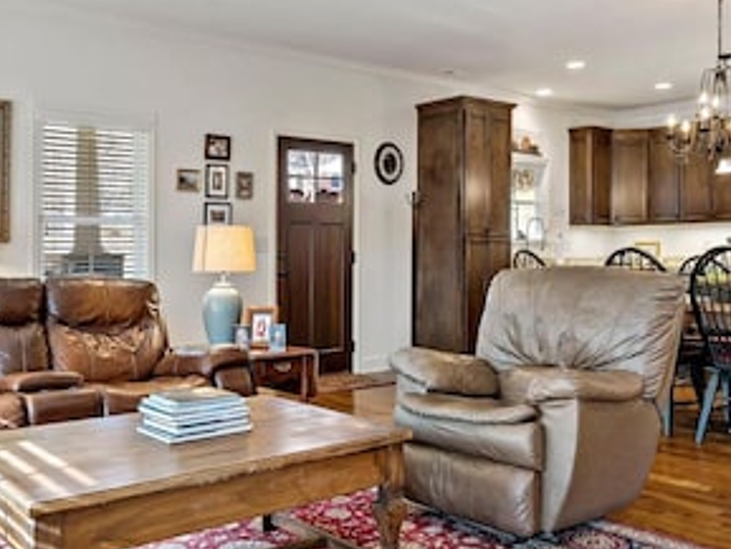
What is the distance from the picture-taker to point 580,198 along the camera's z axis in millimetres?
9347

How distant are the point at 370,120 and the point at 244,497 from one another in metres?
5.47

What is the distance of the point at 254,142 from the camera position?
6.37m

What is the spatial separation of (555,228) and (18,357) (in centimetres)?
676

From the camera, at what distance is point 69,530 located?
5.95ft

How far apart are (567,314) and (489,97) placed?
5.16m

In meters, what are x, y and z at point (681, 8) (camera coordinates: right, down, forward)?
(2.09, -1.77, 5.62)

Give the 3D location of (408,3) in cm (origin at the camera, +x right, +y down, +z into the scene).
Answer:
(26, -178, 538)

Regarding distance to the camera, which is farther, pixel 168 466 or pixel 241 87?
pixel 241 87

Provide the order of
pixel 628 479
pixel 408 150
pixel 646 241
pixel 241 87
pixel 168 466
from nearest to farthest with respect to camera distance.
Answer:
1. pixel 168 466
2. pixel 628 479
3. pixel 241 87
4. pixel 408 150
5. pixel 646 241

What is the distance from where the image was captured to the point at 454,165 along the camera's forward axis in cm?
735

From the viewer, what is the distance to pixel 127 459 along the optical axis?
2.16 meters

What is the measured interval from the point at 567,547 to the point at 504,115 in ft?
17.5

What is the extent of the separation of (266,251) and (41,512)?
4753 millimetres

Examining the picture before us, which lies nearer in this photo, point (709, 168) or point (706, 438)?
point (706, 438)

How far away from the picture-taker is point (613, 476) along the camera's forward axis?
313cm

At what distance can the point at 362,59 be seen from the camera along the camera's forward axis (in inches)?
272

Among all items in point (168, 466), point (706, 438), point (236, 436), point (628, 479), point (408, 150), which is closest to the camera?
point (168, 466)

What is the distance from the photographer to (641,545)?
3.05 metres

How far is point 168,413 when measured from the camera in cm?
241

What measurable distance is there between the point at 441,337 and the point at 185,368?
3.74 metres

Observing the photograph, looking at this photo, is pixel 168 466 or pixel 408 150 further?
pixel 408 150

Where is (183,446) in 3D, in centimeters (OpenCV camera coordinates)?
(-55, 52, 232)
